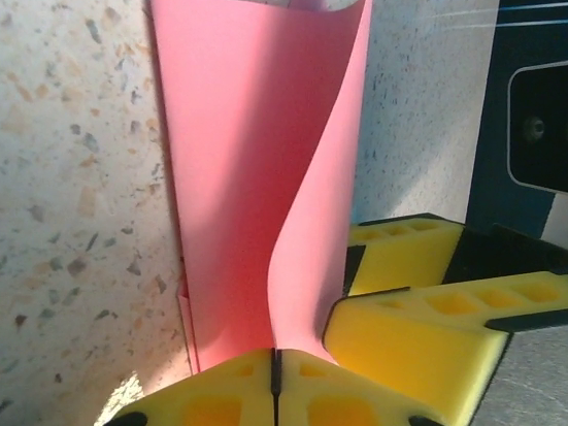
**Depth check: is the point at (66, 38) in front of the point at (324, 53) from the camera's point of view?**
yes

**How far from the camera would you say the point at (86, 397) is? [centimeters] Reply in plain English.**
Relative to the camera, the point at (86, 397) sits at a depth of 7.4 cm.

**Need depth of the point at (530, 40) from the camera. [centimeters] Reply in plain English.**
The distance between the camera and the point at (530, 40) comes out to 52.1 cm.

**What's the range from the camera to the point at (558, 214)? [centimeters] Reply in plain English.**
The picture puts the point at (558, 214) at a depth of 14.1 cm.

